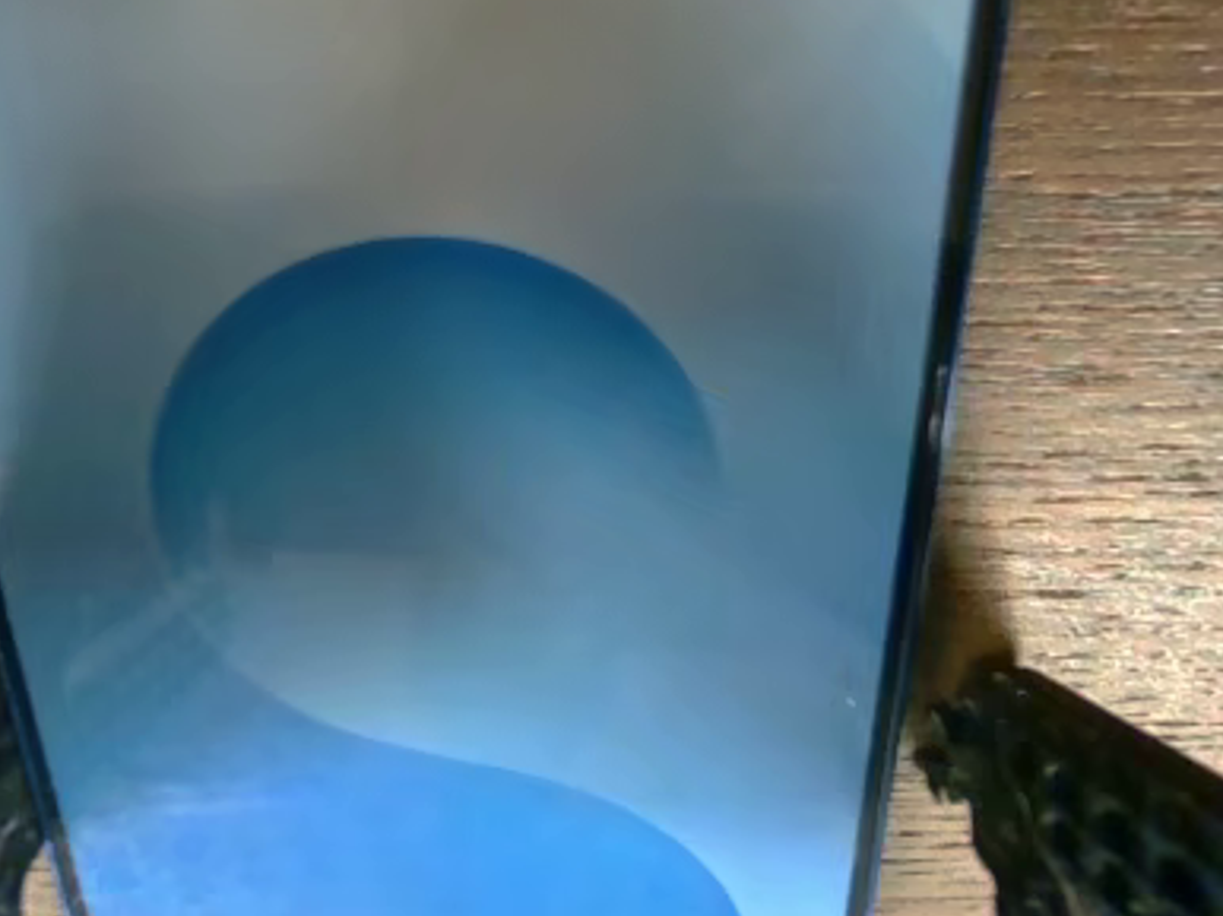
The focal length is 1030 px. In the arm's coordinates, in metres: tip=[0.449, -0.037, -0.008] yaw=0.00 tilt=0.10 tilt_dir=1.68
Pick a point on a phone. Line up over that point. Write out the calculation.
Phone: at (422, 109)
Where the gripper would land: (517, 714)
Offset right in the image ≈ -0.006 m
Offset up in the image ≈ 0.056 m
Image right, in the arm's axes = (cos(yaw), sin(yaw)) = (cos(0.00), sin(0.00)) = (1.000, 0.000)
Image up, in the arm's axes = (-sin(yaw), cos(yaw)) = (0.000, 1.000)
Move = offset right * image right + offset up * image up = -0.006 * (1.000, 0.000) + 0.056 * (0.000, 1.000) = (-0.006, 0.056) m
New position = tip + move = (0.449, -0.037) + (-0.006, 0.056) = (0.443, 0.019) m
Length of the move = sqrt((-0.006)^2 + 0.056^2) = 0.056 m
Lined up already (within 0.02 m)? 0.056 >= 0.02, so no
